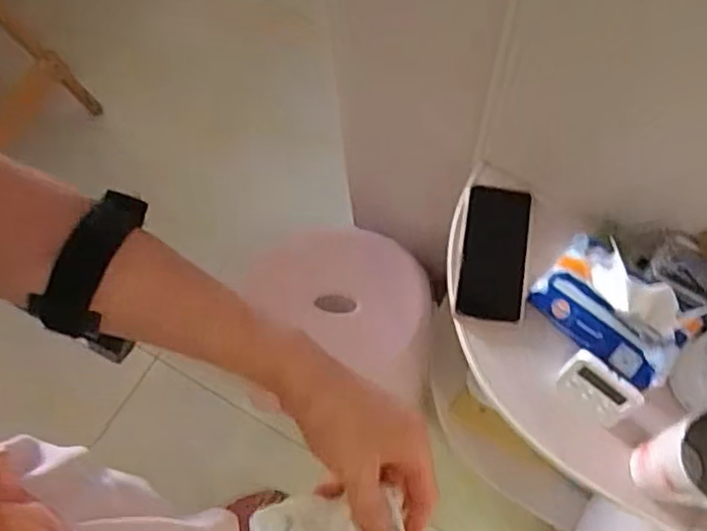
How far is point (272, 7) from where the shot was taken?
5.421 feet

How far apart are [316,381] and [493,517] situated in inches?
36.78

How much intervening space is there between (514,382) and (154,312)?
457 millimetres

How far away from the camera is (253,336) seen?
38.0 centimetres

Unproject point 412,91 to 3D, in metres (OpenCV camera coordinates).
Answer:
(0.124, -0.357, 1.423)

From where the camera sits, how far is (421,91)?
141.6 cm

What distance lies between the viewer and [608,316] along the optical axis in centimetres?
67.4

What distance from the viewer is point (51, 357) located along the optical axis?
4.355 ft

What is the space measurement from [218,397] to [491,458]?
553 millimetres

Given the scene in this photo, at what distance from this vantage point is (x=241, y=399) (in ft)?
4.44

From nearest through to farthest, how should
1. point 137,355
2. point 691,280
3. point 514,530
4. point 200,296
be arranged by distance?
point 200,296 < point 691,280 < point 514,530 < point 137,355

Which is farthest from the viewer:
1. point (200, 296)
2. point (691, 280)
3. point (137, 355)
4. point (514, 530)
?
point (137, 355)

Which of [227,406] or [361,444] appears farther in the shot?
[227,406]

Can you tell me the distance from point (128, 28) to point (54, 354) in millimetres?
951

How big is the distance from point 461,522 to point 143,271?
971 millimetres

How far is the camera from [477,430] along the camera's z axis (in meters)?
1.12

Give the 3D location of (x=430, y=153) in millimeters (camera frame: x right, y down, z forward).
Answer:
(173, -248, 1520)

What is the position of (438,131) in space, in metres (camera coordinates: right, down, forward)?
(0.186, -0.287, 1.479)

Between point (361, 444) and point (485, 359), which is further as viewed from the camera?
point (485, 359)

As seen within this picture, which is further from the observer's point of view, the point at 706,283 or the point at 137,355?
the point at 137,355

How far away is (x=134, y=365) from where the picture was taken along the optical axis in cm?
130.6

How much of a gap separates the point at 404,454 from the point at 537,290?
360 mm

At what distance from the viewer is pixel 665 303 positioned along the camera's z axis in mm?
584
